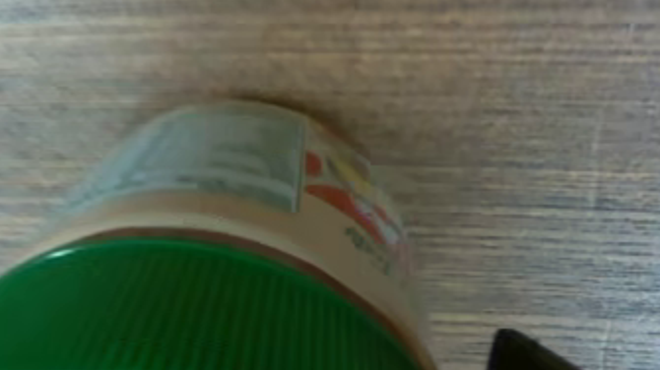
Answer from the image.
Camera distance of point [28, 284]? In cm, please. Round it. around 6cm
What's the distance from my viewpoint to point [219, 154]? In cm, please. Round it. around 9cm
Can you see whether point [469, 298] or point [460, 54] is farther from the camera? point [469, 298]
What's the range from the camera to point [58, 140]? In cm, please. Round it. around 13cm
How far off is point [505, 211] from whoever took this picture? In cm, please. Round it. around 14cm
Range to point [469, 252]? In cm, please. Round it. around 14cm
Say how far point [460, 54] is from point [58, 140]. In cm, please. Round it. around 8cm
